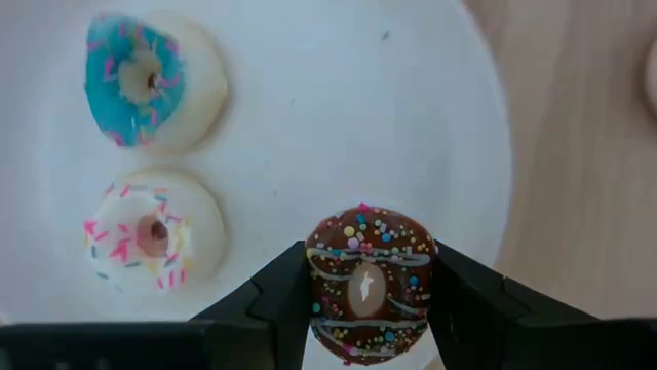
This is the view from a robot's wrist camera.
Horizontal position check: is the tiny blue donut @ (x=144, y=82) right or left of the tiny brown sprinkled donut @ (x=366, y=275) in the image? left
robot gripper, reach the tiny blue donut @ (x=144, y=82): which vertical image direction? up
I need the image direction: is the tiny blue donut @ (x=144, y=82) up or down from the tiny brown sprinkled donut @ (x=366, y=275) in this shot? up
